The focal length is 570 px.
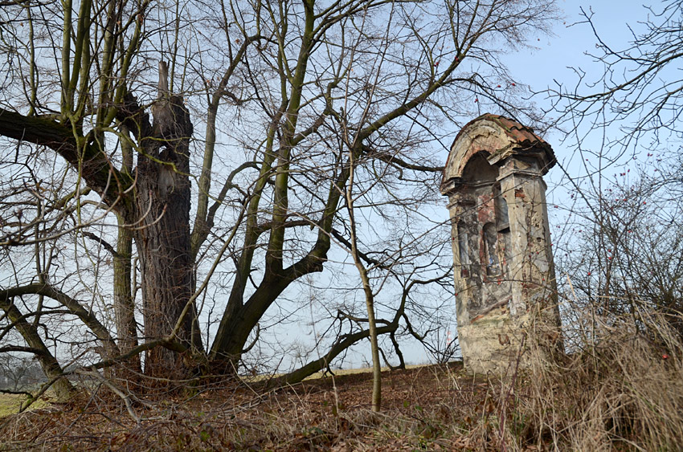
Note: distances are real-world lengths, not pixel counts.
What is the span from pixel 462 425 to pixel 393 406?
50.2 inches

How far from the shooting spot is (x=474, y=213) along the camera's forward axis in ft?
31.7

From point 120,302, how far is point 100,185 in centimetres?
183

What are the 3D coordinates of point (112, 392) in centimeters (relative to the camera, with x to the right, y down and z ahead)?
(-304, 221, 759)

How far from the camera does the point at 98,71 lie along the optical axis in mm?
8633

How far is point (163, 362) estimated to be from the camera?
323 inches

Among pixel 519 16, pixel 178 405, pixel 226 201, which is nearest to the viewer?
pixel 178 405

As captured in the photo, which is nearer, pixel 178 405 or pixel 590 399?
pixel 590 399

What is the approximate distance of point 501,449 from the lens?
11.6 feet

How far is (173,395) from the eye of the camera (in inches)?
319

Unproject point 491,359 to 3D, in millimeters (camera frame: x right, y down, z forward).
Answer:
(2226, 1982, 8500)

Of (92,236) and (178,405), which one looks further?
(92,236)

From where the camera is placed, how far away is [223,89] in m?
8.97

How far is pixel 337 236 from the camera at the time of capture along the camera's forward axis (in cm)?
949

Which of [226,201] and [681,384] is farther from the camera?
[226,201]

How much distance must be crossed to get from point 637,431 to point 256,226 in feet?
19.3

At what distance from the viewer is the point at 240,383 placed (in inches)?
304

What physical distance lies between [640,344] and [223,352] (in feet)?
20.2

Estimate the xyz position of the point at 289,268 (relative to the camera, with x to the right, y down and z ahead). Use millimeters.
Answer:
(-839, 690, 9266)

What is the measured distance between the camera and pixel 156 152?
9.12 metres

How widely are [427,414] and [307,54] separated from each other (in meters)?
6.75

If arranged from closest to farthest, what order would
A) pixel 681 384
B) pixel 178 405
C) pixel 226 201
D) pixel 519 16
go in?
pixel 681 384
pixel 178 405
pixel 226 201
pixel 519 16

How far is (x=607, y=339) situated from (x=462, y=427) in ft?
4.01
